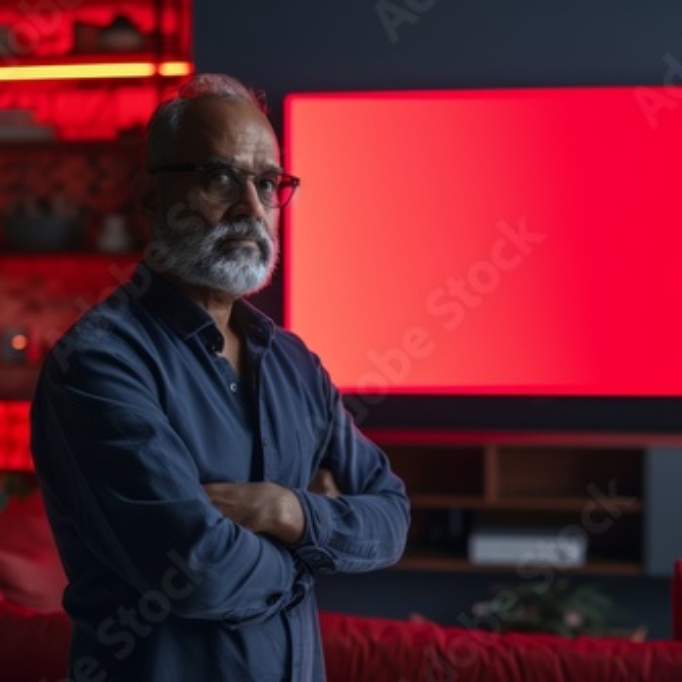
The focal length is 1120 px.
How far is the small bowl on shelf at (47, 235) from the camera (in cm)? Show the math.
Opposite edges: (4, 232), (82, 232)
Actual size ~ 31.3 cm
Size in pixels = 82 - 4 = 78 px
Distance from the camera = focal length * actual size / size in pixels = 1120 * 31.3 / 78 = 449.4 cm
